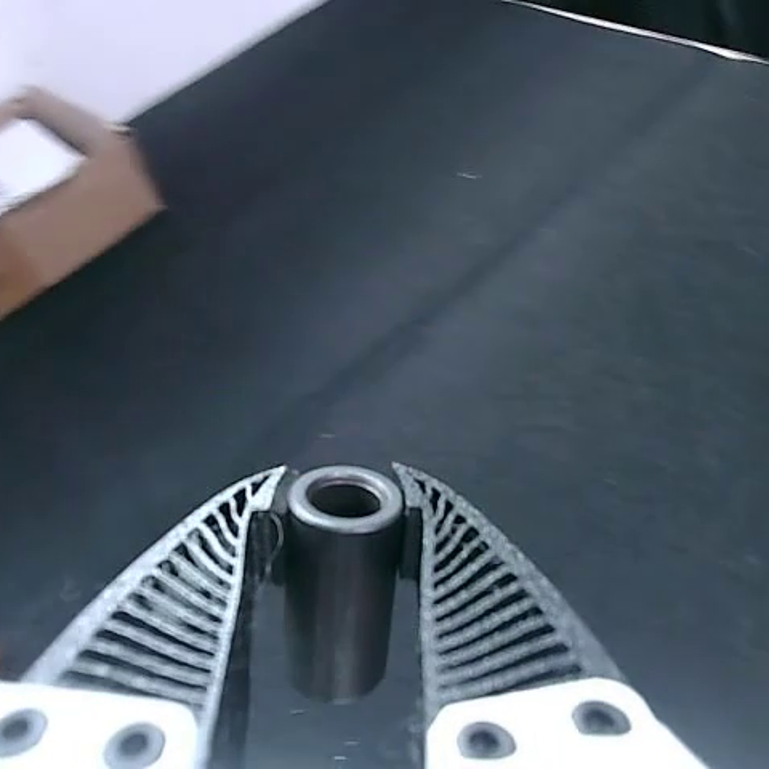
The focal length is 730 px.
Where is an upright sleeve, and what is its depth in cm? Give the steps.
Location: (340, 595)
Endpoints: (339, 702), (348, 467)
Size in the image = sqrt((348 - 339)^2 + (702 - 467)^2) = 235 px
Physical size: about 4.2 cm
Depth = focal length * physical size / size in the image = 730 * 4.2 / 235 = 13.0 cm
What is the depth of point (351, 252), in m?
0.376
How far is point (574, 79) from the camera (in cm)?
42.7
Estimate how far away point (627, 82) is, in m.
0.413
